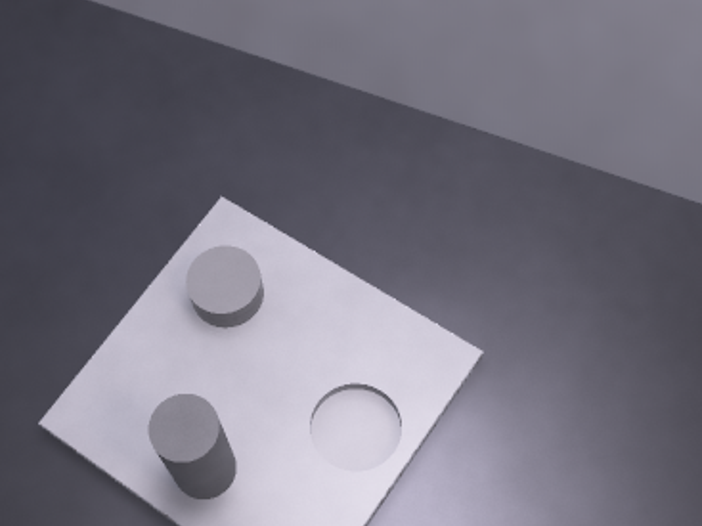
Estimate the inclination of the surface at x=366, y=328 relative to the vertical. 90 degrees
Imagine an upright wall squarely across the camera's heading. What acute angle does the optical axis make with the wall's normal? 63 degrees
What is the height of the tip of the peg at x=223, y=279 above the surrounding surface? 1.6 cm
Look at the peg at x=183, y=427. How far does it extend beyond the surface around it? 6.0 cm
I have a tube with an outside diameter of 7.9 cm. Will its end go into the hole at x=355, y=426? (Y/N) N
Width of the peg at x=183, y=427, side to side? 2.9 cm
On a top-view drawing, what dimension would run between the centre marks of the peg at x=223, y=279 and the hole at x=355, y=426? 9.0 cm
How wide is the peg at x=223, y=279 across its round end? 3.5 cm
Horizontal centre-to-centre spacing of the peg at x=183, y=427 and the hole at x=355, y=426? 7.0 cm
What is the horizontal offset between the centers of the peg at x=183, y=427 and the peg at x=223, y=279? 8.6 cm
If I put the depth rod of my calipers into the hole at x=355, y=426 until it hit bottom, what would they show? 0.7 cm
